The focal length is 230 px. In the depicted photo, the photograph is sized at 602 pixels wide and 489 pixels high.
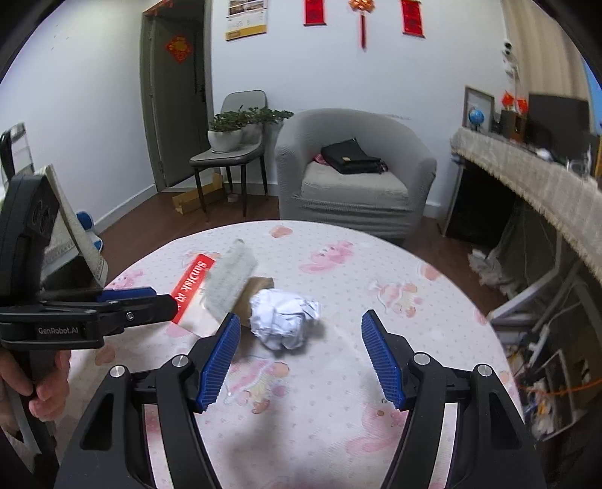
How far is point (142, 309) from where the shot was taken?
116mm

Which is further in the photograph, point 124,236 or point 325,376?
point 124,236

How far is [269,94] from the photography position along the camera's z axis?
4.221 ft

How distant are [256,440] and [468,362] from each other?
0.623 feet

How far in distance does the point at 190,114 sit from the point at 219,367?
2.842 metres

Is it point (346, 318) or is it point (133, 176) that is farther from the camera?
point (133, 176)

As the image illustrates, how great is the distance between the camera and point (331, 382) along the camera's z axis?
0.516 feet

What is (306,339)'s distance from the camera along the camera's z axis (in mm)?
191

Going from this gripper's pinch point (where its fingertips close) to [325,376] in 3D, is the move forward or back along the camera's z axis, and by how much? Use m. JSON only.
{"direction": "forward", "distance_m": 0.033}

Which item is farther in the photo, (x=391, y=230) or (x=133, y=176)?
(x=133, y=176)

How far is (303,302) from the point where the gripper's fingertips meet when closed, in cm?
4.8

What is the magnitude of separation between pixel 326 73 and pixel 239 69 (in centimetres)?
62.1

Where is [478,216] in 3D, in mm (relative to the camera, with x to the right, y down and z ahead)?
(1099, -226, 1099)

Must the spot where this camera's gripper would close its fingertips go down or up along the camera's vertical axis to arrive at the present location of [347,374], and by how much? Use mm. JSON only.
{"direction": "down", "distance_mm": 59}

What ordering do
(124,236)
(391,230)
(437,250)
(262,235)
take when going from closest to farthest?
(262,235) → (391,230) → (437,250) → (124,236)

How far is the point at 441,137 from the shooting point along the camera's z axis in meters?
1.152

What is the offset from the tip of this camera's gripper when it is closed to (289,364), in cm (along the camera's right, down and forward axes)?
(-1.0, 5.3, 4.2)

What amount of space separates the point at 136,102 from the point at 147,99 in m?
0.132

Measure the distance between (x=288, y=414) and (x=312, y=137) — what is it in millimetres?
1297

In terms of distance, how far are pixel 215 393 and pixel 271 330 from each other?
0.293 feet

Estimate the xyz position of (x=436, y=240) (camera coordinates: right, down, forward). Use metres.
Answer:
(0.837, -0.082, 1.248)

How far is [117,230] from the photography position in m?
1.442

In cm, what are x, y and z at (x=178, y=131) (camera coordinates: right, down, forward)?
(-132.6, -132.1, 199.8)

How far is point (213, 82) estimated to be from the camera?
128.9cm

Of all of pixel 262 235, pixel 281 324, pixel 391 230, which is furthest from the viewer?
pixel 391 230

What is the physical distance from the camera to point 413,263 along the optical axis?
0.272m

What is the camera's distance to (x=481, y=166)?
845 mm
